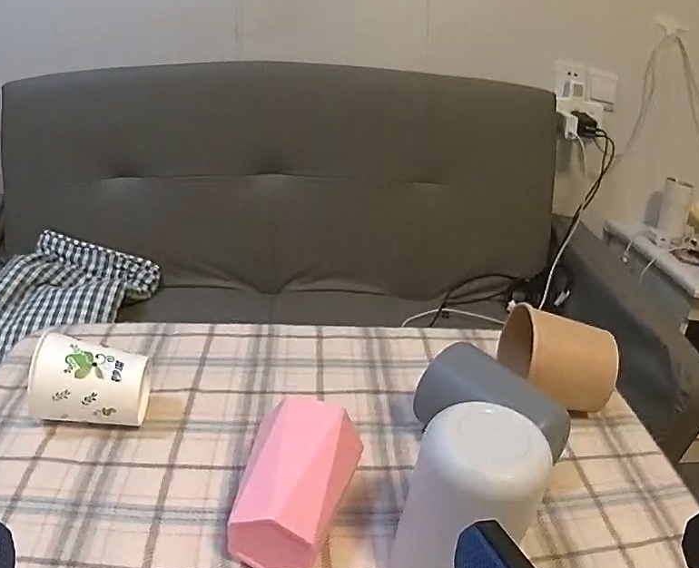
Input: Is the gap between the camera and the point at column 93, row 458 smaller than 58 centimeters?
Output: Yes.
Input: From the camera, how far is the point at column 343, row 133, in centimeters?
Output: Around 106.3 centimeters.
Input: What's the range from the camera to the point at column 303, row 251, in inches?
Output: Around 43.4 inches.
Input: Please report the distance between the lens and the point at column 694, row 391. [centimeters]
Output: Around 69.7 centimeters.
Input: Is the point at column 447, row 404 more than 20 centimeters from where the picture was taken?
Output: Yes.
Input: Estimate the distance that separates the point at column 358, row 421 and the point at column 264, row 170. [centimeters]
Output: Around 73.7 centimeters.
